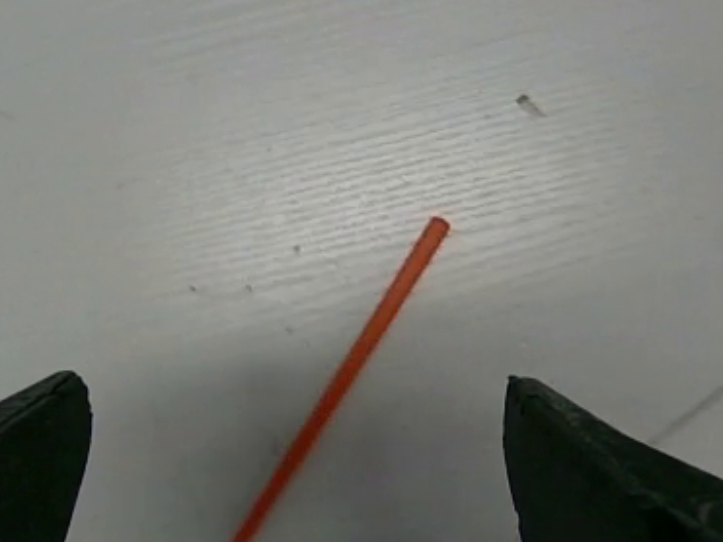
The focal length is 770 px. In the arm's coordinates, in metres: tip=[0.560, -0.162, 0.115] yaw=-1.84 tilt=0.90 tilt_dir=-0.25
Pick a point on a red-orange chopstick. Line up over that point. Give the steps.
Red-orange chopstick: pixel (433, 236)
Spot straight below the gripper: (317, 362)
Error right in the image ≈ 0.038 m
Error up in the image ≈ 0.040 m
Image right, in the arm's axes = (cos(yaw), sin(yaw)) = (cos(-1.84), sin(-1.84)) = (-0.266, -0.964)
Image up, in the arm's axes = (-sin(yaw), cos(yaw)) = (0.964, -0.266)
Move = error right × image right + error up × image up = 0.038 × (-0.266, -0.964) + 0.040 × (0.964, -0.266) = (0.028, -0.047) m
Target = tip + move = (0.560, -0.162) + (0.028, -0.047) = (0.588, -0.209) m
Length of the move = √(0.028² + (-0.047)²) = 0.055 m
Lined up before moving (within 0.02 m)? 0.055 ≥ 0.02, so no
